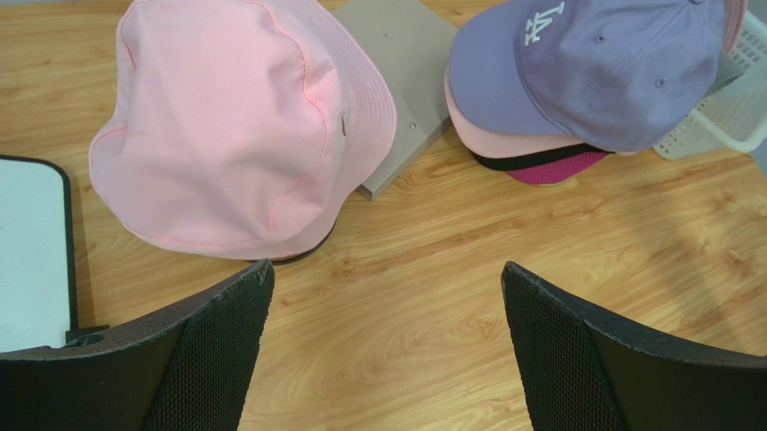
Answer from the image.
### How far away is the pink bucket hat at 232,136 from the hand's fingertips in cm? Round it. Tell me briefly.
12 centimetres from the fingertips.

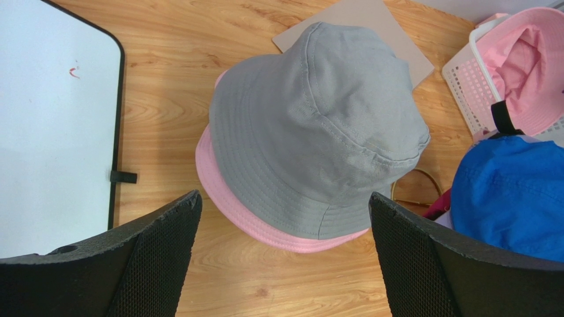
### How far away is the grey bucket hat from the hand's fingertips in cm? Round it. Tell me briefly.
9 centimetres from the fingertips.

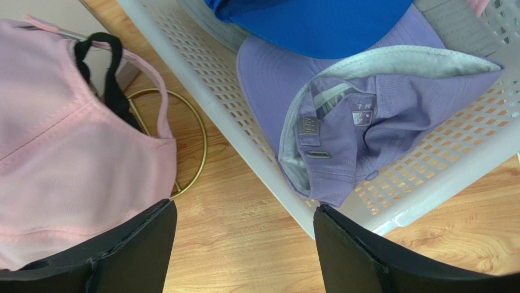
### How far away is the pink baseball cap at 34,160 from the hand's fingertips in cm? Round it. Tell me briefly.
12 centimetres from the fingertips.

